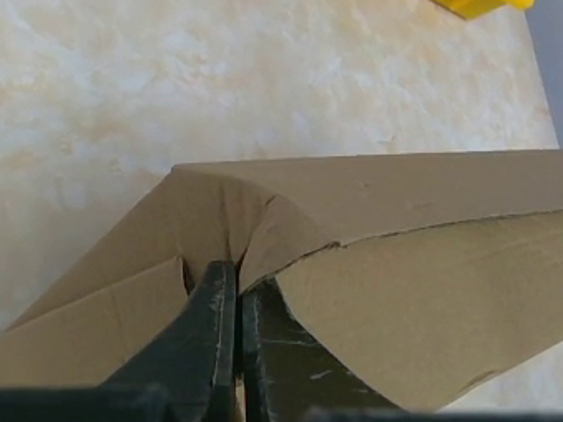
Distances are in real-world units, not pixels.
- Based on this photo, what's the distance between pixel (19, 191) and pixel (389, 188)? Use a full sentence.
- The 3D distance between pixel (19, 191) and pixel (389, 188) comes to 8.5 inches.
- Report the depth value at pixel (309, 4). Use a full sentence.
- The camera is separated from pixel (309, 4) by 19.8 inches.
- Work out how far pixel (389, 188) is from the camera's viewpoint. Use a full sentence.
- Pixel (389, 188) sits 6.7 inches from the camera.
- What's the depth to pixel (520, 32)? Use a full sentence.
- The distance from the camera to pixel (520, 32) is 28.8 inches.
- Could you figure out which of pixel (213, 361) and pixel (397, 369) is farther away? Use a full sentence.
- For pixel (213, 361) versus pixel (397, 369), the deeper object is pixel (397, 369).
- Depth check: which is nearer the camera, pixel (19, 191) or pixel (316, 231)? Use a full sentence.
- Of the two, pixel (19, 191) and pixel (316, 231), the one nearest the camera is pixel (316, 231).
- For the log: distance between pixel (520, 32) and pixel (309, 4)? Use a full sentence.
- The direct distance between pixel (520, 32) and pixel (309, 4) works out to 13.2 inches.
